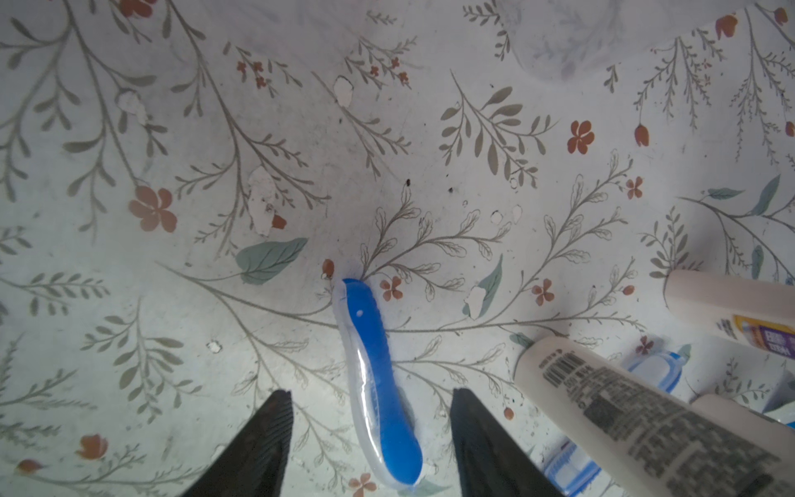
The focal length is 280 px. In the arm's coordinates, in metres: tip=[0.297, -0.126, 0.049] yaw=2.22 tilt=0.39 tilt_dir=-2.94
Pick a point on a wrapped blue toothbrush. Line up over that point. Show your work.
Wrapped blue toothbrush: at (378, 374)
Spot straight below the gripper: (365, 352)
Offset right in the image ≈ 0.006 m
Offset up in the image ≈ -0.011 m
Image right, in the arm's axes = (cos(yaw), sin(yaw)) = (cos(2.22), sin(2.22)) = (-0.605, 0.797)
Image up, in the arm's axes = (-sin(yaw), cos(yaw)) = (-0.797, -0.605)
Move = offset right × image right + offset up × image up = 0.006 × (-0.605, 0.797) + (-0.011) × (-0.797, -0.605) = (0.005, 0.011) m
Target = tip + move = (0.297, -0.126) + (0.005, 0.011) = (0.302, -0.115) m
Length of the move = √(0.005² + 0.011²) = 0.012 m
Already lined up (within 0.02 m)? 0.012 < 0.02, so yes
